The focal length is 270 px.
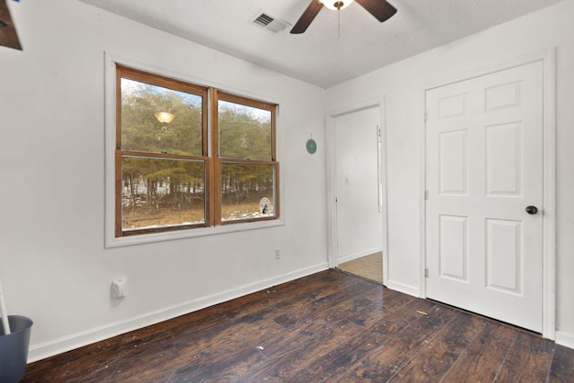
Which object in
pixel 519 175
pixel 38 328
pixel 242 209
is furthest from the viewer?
pixel 242 209

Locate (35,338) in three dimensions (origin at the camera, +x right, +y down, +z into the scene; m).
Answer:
(-1.73, 1.01, 1.80)

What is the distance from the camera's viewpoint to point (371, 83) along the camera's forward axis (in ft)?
10.4

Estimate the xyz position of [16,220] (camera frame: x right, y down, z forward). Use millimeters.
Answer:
(-1798, 192, 1741)

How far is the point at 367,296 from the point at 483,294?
3.33 ft

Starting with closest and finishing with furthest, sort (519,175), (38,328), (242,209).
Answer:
(38,328), (519,175), (242,209)

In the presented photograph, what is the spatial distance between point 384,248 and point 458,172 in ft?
3.66

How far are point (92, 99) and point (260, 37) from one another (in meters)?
1.49

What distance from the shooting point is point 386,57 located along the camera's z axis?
2.82 m

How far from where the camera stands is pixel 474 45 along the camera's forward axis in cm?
239

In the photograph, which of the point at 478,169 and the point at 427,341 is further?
the point at 478,169

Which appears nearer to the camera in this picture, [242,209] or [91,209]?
[91,209]

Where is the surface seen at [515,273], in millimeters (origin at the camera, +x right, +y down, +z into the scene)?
(1885, 676, 2199)

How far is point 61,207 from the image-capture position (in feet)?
6.20

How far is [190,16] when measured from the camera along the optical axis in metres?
2.13

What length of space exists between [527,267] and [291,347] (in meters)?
1.98

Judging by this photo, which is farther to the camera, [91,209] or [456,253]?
[456,253]

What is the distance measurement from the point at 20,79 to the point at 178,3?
119 centimetres

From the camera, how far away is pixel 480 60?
2.36m

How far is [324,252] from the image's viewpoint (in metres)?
3.71

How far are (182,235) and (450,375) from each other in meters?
2.26

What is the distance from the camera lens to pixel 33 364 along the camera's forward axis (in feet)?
5.75

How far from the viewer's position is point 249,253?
292cm
